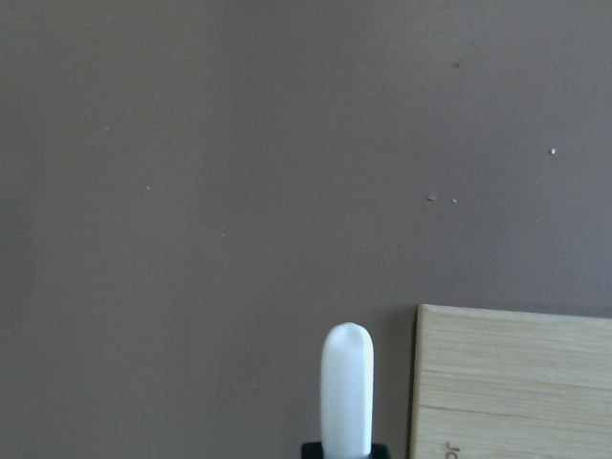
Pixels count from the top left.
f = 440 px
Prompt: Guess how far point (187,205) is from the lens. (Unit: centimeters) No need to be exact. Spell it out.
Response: thirty-three centimetres

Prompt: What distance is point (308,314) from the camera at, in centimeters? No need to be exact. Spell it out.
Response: thirty-two centimetres

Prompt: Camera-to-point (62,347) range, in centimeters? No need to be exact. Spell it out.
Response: thirty-four centimetres

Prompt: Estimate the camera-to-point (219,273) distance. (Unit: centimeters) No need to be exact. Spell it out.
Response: thirty-two centimetres

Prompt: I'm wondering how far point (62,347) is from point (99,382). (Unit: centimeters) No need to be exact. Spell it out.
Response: four centimetres

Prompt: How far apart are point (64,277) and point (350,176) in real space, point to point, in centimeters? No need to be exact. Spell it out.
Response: twenty-three centimetres

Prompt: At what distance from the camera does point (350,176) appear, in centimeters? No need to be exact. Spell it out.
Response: thirty-one centimetres

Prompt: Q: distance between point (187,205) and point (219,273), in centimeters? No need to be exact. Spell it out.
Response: six centimetres

